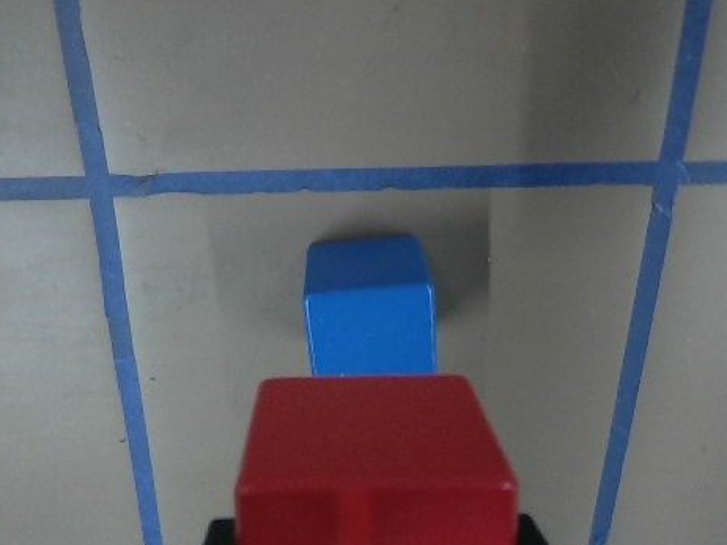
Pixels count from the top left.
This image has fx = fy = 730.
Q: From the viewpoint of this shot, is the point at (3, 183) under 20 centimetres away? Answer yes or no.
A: No.
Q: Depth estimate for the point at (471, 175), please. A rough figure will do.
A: About 31 centimetres.
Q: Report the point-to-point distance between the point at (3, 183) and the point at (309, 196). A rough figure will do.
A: About 13 centimetres.
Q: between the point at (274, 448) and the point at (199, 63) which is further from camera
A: The point at (199, 63).
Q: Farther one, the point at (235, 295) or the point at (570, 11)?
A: The point at (235, 295).
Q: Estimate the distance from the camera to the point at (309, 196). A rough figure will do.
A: About 31 centimetres.
